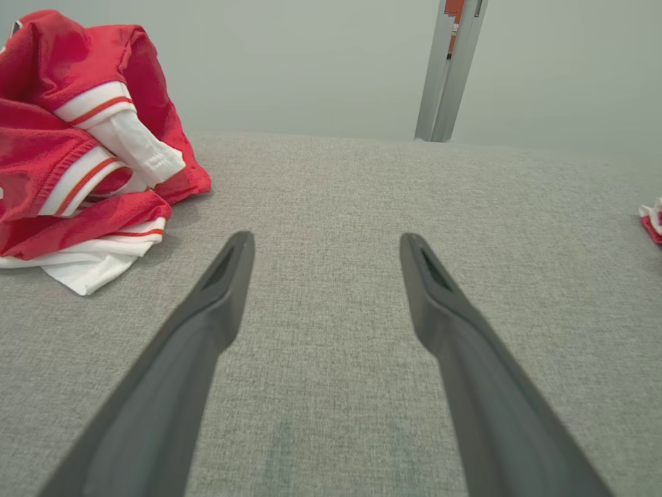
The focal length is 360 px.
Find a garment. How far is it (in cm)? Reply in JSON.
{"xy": [66, 122], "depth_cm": 21.0}
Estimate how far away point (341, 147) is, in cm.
38.9
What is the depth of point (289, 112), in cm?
70.6
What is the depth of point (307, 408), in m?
0.16
